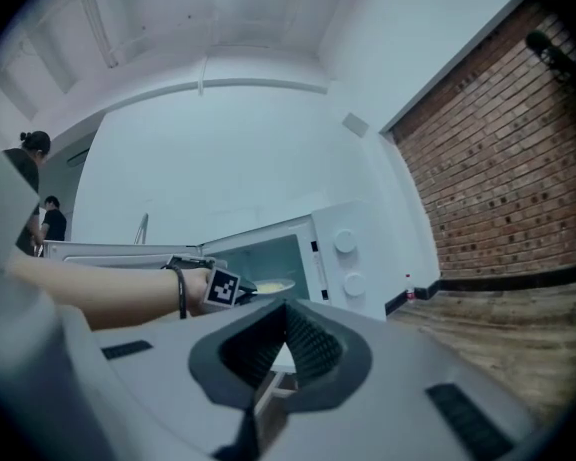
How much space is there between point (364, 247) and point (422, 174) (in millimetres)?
1243

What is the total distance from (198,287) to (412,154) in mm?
1550

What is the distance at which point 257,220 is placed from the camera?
813mm

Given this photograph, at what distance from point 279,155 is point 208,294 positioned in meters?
0.951

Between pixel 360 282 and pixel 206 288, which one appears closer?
pixel 206 288

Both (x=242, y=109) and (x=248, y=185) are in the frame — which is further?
(x=242, y=109)

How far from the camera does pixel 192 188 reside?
0.755 metres

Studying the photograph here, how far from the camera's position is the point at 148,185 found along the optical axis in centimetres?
68.7

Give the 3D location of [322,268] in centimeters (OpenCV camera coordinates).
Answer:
(6.8, 7.5, 29.0)

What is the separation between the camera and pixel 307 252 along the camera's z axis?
0.312 meters

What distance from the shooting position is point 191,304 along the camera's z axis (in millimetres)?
189

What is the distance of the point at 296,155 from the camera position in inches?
38.07

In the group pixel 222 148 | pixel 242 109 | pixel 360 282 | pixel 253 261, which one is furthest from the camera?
pixel 242 109

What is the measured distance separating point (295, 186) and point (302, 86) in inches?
47.11

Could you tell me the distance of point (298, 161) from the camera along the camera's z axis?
96.1 cm

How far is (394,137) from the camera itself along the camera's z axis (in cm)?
105.3

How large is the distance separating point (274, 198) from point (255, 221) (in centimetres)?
17.8

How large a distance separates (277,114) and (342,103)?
27.69 inches

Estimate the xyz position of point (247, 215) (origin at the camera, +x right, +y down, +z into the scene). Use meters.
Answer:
(-0.222, -0.081, 0.805)

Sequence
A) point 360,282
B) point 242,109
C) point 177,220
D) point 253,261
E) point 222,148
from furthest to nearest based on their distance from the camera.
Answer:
point 242,109 > point 222,148 > point 177,220 > point 253,261 > point 360,282

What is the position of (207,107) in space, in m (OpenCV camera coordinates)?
(-0.629, -0.950, 0.878)

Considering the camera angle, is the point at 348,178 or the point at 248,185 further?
the point at 348,178

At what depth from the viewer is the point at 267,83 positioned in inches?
41.48
